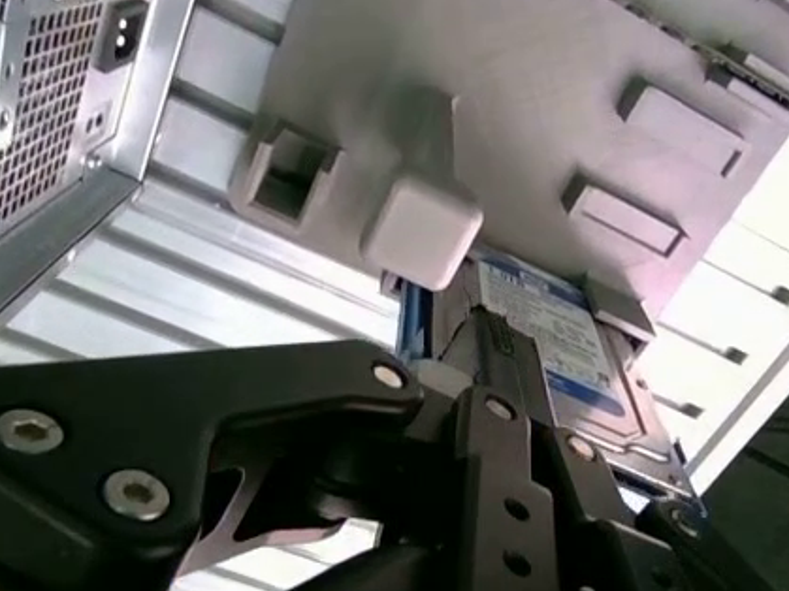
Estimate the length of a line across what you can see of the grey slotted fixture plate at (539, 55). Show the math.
True size ≈ 22.6 cm
Edges: (271, 67), (780, 143)
Apparent size = √((780 − 271)² + (143 − 67)²) = 515 px
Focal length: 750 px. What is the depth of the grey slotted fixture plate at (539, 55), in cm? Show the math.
Distance from the camera = focal length × true size ÷ apparent size = 750 × 22.6 ÷ 515 = 32.9 cm
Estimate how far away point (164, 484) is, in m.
0.08
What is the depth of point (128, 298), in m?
0.38
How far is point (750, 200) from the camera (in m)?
0.35
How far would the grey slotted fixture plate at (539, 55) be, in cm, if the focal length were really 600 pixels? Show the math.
Distance from the camera = focal length × true size ÷ apparent size = 600 × 22.6 ÷ 515 = 26.3 cm
